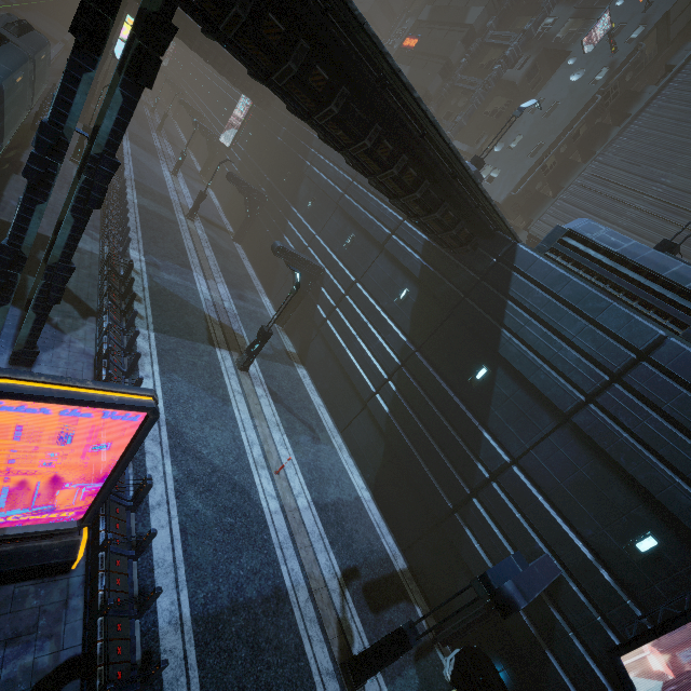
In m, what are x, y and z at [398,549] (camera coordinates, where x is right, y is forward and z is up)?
(2.18, 14.09, -8.30)

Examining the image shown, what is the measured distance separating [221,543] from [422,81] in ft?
136

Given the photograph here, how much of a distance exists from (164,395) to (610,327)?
1522 cm

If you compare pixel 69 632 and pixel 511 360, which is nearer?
pixel 69 632

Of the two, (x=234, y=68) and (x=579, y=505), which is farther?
(x=234, y=68)

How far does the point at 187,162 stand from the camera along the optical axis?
139 ft

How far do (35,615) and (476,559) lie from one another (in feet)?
39.3

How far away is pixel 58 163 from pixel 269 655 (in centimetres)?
1233

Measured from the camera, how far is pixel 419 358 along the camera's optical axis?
50.7 feet

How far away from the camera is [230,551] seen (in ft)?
32.0

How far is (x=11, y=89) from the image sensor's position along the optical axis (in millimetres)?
17469

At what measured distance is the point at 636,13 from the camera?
24.9 meters

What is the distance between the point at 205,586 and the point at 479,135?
39.9 metres

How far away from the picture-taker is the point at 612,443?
10.2 metres

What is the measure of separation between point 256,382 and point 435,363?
27.7ft

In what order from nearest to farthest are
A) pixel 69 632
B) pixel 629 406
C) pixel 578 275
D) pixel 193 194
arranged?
pixel 69 632 → pixel 629 406 → pixel 578 275 → pixel 193 194

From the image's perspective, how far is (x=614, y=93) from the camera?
26531 mm

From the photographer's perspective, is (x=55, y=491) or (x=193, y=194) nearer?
(x=55, y=491)

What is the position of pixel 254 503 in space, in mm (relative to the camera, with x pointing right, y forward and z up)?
(-3016, 11422, -5229)

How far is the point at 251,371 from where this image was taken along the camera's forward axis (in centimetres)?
1708

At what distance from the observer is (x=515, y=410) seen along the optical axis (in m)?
12.5

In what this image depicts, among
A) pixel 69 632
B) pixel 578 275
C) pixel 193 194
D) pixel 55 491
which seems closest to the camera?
pixel 69 632

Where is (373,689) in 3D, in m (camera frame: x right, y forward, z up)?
(0.74, 9.33, -9.28)
